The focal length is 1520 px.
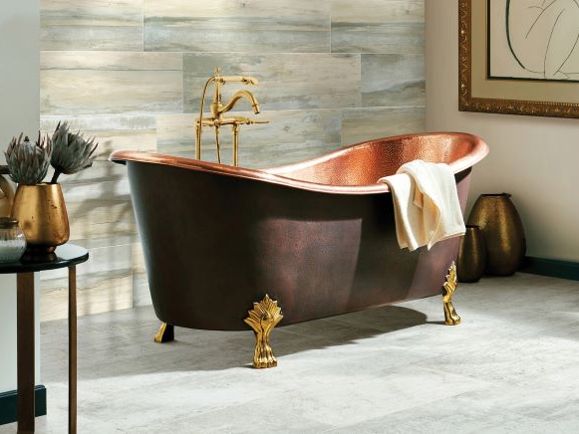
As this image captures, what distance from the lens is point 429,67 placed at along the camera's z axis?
28.3ft

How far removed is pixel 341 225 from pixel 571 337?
3.68 feet

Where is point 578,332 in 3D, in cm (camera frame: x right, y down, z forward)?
(118, 47, 619)

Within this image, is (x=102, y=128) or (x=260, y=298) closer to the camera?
(x=260, y=298)

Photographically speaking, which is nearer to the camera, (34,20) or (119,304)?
(34,20)

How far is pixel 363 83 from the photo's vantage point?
26.6 feet

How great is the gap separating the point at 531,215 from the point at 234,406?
12.0 ft

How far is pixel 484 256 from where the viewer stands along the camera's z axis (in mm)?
7763

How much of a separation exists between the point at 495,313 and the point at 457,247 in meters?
0.44

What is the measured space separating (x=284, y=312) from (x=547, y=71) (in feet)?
9.39

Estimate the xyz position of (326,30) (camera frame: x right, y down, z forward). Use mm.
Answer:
(190, -962, 7830)

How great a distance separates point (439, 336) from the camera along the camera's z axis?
20.1ft

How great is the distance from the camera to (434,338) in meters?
6.07

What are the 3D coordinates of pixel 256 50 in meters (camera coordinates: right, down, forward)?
(-0.16, -0.81, 7.42)

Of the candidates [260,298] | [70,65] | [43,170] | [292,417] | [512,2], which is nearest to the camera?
[43,170]

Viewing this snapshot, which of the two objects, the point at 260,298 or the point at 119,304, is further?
the point at 119,304

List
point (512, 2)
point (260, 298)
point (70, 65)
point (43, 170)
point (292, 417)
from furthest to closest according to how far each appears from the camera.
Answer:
point (512, 2) > point (70, 65) > point (260, 298) > point (292, 417) > point (43, 170)

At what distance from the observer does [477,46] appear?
8271mm

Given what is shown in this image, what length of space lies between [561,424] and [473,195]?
4.13 meters

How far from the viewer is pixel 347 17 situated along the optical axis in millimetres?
7951

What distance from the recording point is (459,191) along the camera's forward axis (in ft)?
20.7

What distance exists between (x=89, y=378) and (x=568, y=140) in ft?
11.3

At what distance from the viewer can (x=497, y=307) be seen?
690 cm
